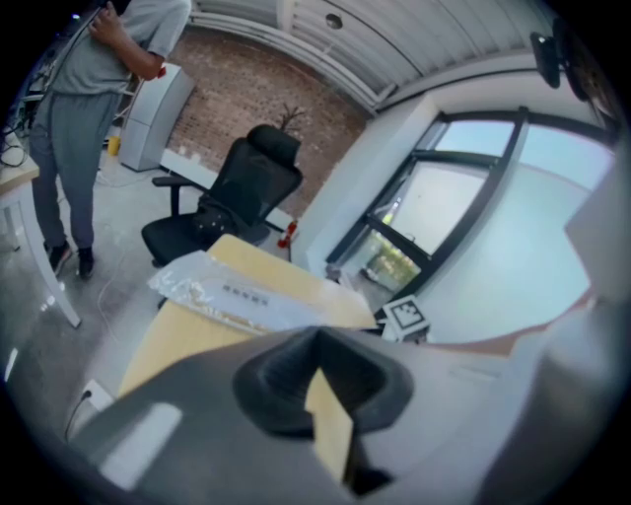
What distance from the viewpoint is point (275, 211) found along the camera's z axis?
2.354m

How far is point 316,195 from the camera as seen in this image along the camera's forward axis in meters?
2.359

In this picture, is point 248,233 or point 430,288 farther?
point 430,288

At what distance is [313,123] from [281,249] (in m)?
1.930

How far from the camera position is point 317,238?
1.528m

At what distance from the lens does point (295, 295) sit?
39.8 centimetres

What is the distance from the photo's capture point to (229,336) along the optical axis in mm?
210

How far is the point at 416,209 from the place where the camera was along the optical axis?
1099 millimetres

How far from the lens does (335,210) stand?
1.439 meters

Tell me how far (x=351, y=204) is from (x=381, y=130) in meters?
1.103

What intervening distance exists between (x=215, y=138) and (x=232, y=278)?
8.333 feet

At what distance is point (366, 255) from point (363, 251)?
0.065 m

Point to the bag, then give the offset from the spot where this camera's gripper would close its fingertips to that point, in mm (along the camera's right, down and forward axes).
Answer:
(236, 297), offset (-159, 30, 142)

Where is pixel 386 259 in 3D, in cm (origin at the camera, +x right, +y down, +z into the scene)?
(65.1, 6.6, 130.5)

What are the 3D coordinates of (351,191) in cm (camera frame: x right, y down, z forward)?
(33.1, -58.6, 134.5)

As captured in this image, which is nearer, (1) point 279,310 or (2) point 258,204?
(1) point 279,310

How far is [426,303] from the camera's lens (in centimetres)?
73.1

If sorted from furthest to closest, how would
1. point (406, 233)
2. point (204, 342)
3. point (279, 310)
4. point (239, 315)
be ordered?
point (406, 233), point (279, 310), point (239, 315), point (204, 342)
